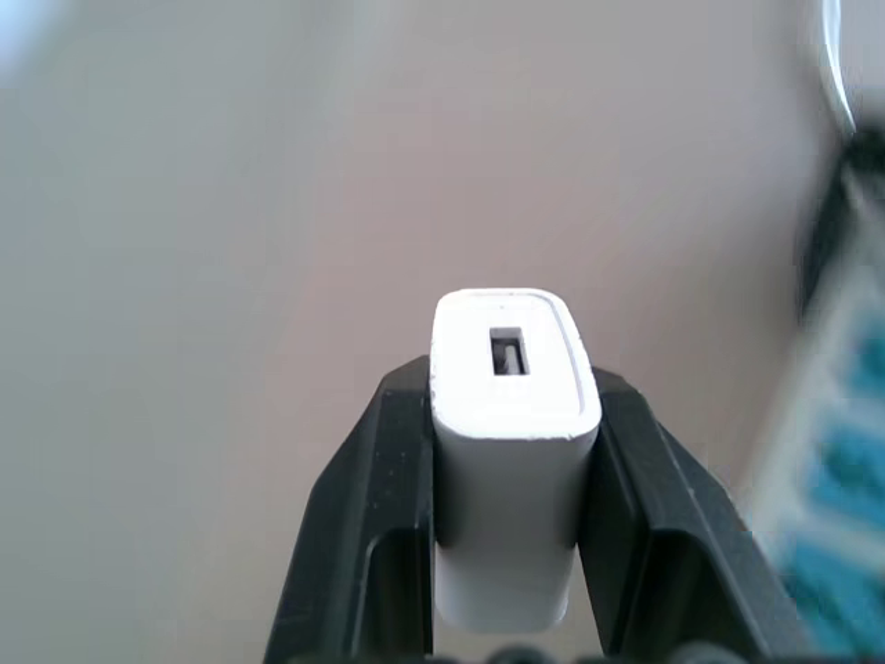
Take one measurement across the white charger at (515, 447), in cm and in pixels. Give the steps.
Real size: about 5.7 cm
Edge pixels: (515, 289), (515, 632)
Size in pixels = 632 - 289 = 343 px
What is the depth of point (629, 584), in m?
0.06
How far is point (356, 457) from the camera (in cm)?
7.0
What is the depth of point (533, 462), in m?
0.07
